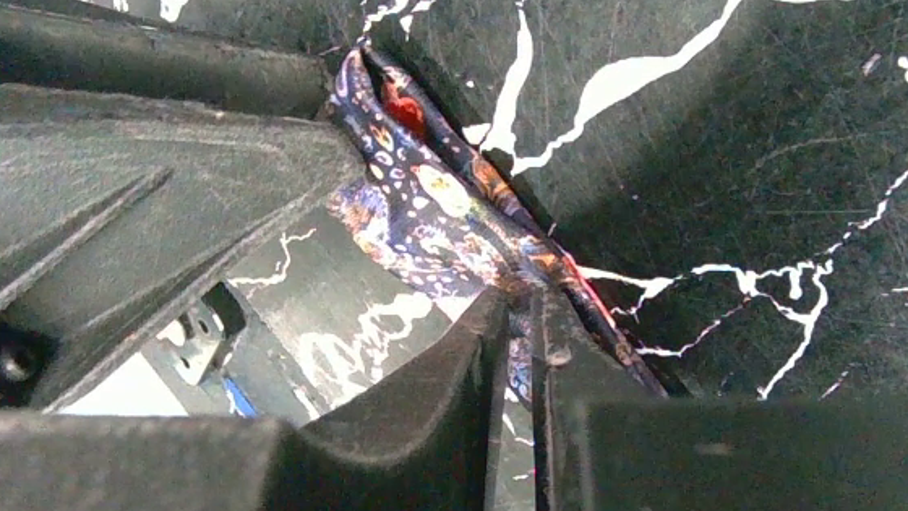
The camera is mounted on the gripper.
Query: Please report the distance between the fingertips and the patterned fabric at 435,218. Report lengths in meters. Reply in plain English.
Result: The patterned fabric at 435,218 is located 0.025 m from the end effector's fingertips.
